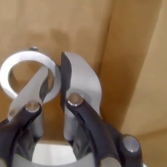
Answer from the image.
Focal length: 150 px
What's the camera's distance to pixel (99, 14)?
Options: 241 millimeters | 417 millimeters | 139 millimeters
139 millimeters
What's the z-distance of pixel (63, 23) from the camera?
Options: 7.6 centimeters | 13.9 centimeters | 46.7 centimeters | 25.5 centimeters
13.9 centimeters
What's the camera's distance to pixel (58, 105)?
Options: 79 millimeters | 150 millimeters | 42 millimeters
150 millimeters
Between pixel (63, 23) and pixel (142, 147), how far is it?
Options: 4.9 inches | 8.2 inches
4.9 inches
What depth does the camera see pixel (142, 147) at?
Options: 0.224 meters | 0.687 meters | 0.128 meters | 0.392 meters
0.128 meters
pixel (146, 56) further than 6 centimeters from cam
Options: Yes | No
Yes
